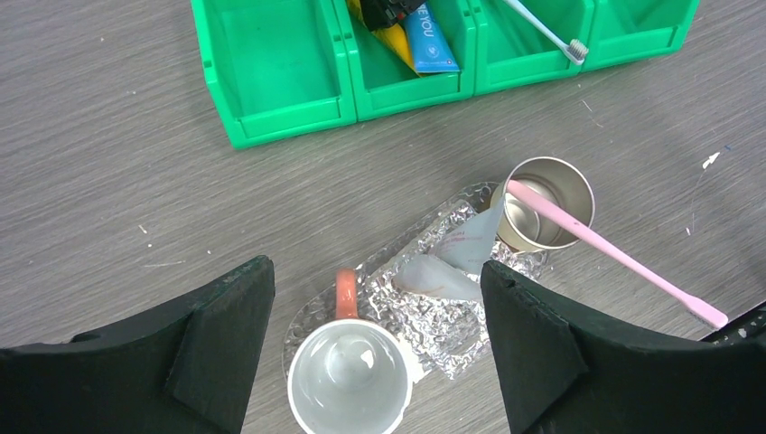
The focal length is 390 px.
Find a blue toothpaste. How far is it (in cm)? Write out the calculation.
Location: (432, 53)
Opposite edges: (412, 50), (443, 36)
Span in pixels = sqrt((443 - 412)^2 + (50 - 36)^2) = 34 px
Real span ≈ 3.4 cm
Distance from the camera = focal length * real span / span in pixels = 390 * 3.4 / 34 = 39.0 cm
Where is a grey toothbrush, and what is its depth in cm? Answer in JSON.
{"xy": [575, 50], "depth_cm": 37.5}
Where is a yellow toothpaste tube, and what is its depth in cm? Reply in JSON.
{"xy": [392, 35], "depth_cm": 39.1}
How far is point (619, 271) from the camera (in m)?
0.39
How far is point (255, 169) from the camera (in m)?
0.39
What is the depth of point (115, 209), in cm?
37.0
